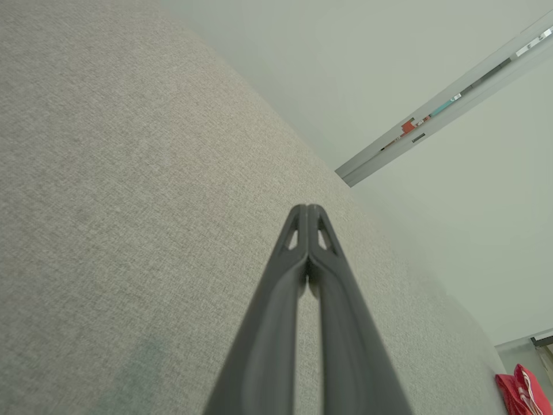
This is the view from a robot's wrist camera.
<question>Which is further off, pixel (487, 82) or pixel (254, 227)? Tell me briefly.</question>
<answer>Checking pixel (487, 82) against pixel (254, 227), the farther from the camera turns out to be pixel (487, 82).</answer>
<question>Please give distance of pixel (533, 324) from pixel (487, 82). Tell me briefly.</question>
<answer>Straight-line distance, pixel (533, 324) to pixel (487, 82): 94.5 centimetres.</answer>
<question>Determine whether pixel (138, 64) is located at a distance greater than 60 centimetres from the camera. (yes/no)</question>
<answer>No.</answer>
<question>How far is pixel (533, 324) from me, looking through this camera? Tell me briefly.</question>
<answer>Seen from the camera, pixel (533, 324) lies at a depth of 95.8 centimetres.</answer>
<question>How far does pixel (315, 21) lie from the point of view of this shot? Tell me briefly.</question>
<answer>The depth of pixel (315, 21) is 59.9 centimetres.</answer>
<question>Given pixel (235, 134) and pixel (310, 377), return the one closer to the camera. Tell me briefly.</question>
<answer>Between pixel (235, 134) and pixel (310, 377), the one more in the foreground is pixel (310, 377).</answer>
